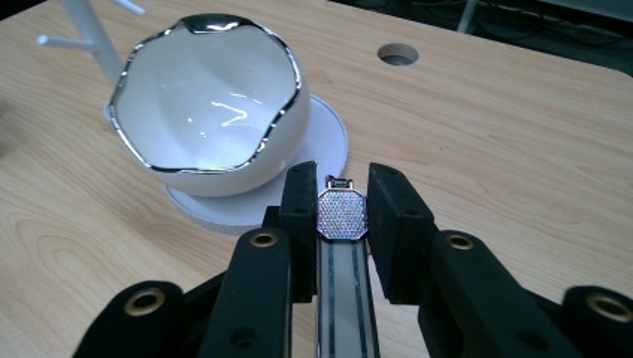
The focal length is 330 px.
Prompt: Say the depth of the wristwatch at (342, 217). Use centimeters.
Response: The wristwatch at (342, 217) sits about 10.1 cm away.

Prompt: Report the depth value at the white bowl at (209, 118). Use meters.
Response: I'd estimate 0.279 m.

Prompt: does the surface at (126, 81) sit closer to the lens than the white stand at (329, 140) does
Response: Yes.

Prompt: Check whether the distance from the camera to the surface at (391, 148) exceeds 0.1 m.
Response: Yes.

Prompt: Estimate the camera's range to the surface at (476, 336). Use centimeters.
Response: Roughly 5.2 cm.

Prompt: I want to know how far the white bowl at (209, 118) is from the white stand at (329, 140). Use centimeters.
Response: 10.6 cm or so.

